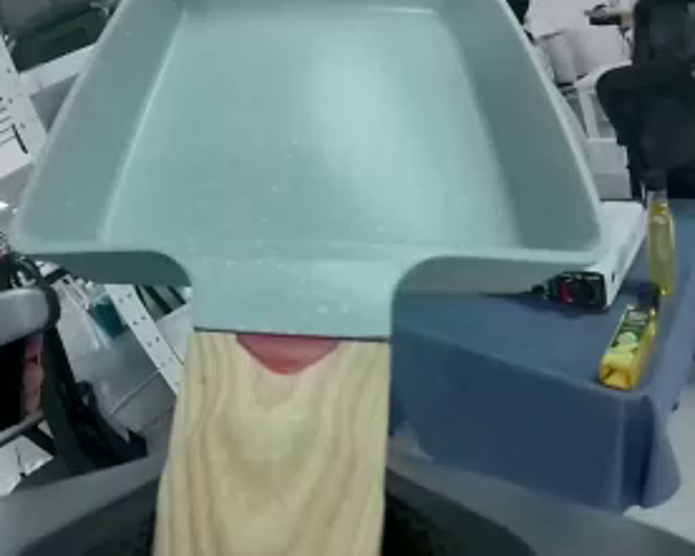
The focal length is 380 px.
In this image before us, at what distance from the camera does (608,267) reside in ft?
1.887

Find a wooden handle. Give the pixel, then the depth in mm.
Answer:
(263, 511), 68 mm

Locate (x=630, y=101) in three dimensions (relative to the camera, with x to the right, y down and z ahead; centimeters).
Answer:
(63.8, -37.8, 71.2)

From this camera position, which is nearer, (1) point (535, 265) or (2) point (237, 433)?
(2) point (237, 433)

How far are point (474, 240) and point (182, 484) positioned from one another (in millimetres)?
121

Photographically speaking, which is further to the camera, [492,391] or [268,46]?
[492,391]

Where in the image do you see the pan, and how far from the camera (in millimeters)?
(313, 122), 148 millimeters

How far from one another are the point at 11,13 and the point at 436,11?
1.409m

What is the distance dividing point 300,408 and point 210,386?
2.1 centimetres

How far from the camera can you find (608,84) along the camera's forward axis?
71.8 centimetres

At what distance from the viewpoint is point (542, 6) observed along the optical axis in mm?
3906

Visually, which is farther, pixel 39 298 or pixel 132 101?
pixel 39 298

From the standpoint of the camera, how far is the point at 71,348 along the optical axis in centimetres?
247.4

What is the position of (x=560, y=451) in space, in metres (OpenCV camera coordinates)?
(0.344, 0.275, 0.553)

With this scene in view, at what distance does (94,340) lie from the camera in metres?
2.554

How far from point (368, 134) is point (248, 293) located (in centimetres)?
9.2

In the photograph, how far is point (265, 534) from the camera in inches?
2.60

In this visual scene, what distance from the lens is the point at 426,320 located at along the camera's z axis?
2.507ft

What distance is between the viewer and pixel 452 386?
71.2 centimetres
